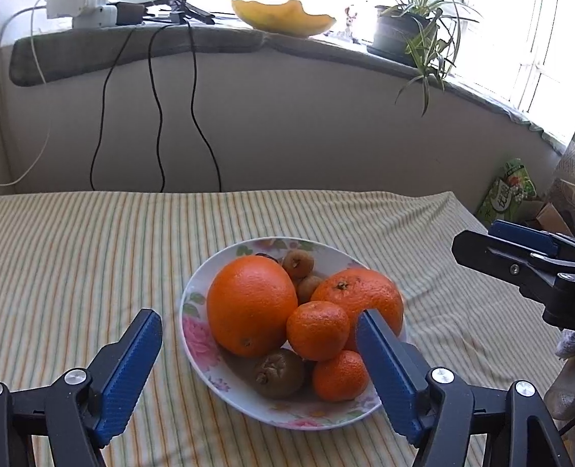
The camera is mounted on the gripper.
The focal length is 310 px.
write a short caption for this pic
A robot gripper reaches toward a bowl of oranges and kiwis on a striped table.
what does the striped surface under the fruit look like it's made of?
It looks like a woven fabric, probably a striped tablecloth.
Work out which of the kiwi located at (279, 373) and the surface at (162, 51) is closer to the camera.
the kiwi located at (279, 373)
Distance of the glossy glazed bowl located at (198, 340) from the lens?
approx. 0.198 m
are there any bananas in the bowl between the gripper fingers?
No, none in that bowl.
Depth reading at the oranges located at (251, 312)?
approx. 0.190 m
